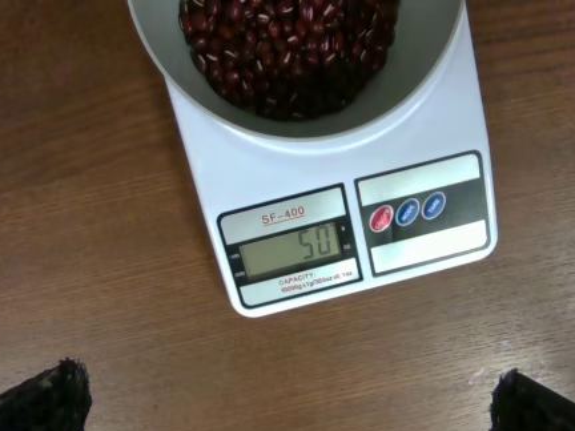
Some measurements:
the scale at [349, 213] horizontal side vs hand ... right
the red button lateral side vs the fingertips ... right
the display at [308, 245] distance from fingertips (cm) ... 13.9
